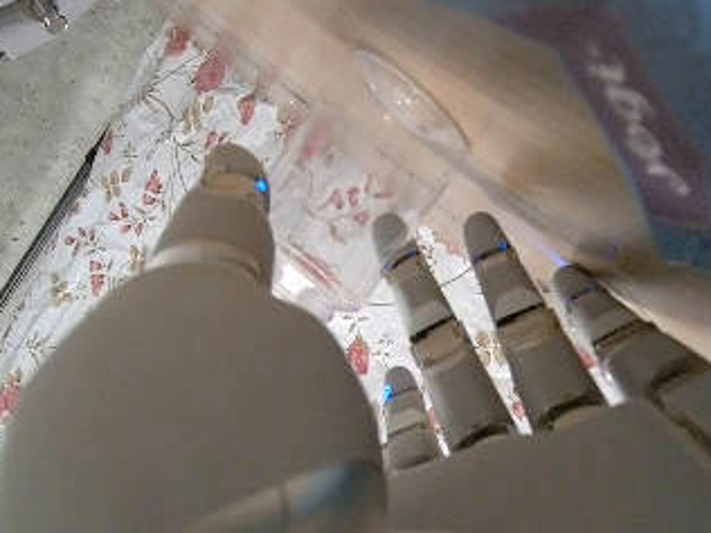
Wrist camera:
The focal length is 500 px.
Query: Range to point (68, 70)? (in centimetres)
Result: 91.1cm
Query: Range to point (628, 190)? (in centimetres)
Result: 9.2cm
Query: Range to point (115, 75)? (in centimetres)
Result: 96.4cm
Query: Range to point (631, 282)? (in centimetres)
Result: 14.5cm
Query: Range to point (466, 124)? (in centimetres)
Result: 13.4cm
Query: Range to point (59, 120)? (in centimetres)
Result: 94.5cm
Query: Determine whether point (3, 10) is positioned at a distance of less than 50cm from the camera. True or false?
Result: True
